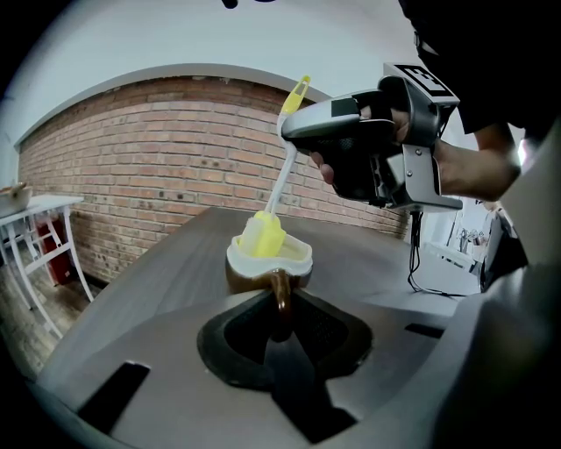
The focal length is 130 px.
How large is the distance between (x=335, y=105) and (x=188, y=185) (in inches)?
27.26

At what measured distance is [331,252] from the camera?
0.334 m

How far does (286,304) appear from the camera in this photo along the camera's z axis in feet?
0.310

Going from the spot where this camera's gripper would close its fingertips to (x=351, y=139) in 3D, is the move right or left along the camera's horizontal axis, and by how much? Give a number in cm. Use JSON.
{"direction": "right", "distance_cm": 6.5}

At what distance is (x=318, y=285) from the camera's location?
0.618 ft

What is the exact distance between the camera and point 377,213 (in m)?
0.937

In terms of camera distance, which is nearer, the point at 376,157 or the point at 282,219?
the point at 376,157

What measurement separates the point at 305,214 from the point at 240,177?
41.2 cm

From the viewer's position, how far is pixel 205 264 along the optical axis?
18.4 cm

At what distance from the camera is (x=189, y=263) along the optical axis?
6.92 inches

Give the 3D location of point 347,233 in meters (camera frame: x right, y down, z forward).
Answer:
(0.313, 0.048, 0.587)

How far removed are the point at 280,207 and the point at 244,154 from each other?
328mm

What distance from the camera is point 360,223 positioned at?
90.7cm

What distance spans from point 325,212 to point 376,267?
0.556m

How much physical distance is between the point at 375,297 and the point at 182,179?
0.805 metres

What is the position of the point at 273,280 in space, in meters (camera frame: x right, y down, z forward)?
(-0.006, 0.047, 0.104)

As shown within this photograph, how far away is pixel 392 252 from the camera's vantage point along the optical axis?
0.420 metres

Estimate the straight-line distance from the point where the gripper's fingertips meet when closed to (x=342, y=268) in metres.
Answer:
0.190

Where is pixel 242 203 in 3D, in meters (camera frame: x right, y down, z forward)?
(-0.199, -0.105, 0.651)

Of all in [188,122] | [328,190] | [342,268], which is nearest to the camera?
[342,268]

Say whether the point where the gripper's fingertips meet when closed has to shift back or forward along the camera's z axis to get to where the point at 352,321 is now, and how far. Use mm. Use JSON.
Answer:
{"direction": "back", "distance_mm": 57}

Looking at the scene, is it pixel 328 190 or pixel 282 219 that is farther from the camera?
pixel 328 190

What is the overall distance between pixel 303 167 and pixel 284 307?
71.4 cm

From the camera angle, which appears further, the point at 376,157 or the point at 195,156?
the point at 195,156

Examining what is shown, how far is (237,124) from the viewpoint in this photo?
539mm

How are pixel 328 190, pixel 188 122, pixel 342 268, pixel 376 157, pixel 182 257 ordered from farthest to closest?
pixel 328 190 → pixel 188 122 → pixel 342 268 → pixel 182 257 → pixel 376 157

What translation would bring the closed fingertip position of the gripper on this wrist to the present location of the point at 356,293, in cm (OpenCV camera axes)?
(10.9, 5.6, 6.7)
